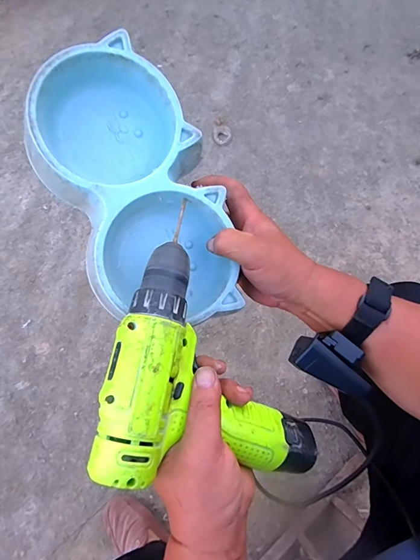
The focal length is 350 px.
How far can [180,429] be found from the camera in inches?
10.15

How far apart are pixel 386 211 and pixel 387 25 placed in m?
0.763

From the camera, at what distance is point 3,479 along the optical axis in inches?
30.24

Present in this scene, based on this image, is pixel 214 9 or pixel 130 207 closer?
pixel 130 207

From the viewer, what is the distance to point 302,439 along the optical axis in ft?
0.986

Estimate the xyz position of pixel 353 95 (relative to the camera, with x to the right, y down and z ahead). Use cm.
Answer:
(47.6, -60.9, 114.2)

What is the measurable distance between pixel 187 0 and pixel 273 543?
1.675 m

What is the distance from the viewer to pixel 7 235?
95.2cm

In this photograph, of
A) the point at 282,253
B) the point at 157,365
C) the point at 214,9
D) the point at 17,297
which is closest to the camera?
the point at 157,365

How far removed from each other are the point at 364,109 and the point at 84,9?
3.403ft

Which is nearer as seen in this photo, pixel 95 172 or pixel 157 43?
pixel 95 172

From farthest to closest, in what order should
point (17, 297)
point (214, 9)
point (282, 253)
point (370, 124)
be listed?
1. point (214, 9)
2. point (370, 124)
3. point (17, 297)
4. point (282, 253)

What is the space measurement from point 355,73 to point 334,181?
441mm

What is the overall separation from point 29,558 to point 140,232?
79.8cm

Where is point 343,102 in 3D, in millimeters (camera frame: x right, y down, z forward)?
(434, -580, 1128)

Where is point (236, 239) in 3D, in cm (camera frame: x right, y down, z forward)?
(2.3, -3.5, 30.4)

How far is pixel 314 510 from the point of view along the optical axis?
0.721 metres

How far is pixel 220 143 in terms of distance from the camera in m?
1.079

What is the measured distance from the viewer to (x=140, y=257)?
0.337m

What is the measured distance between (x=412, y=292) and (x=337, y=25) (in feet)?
4.079

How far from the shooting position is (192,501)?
242mm

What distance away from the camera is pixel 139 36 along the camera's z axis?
120.7 cm

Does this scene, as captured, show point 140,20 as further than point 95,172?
Yes
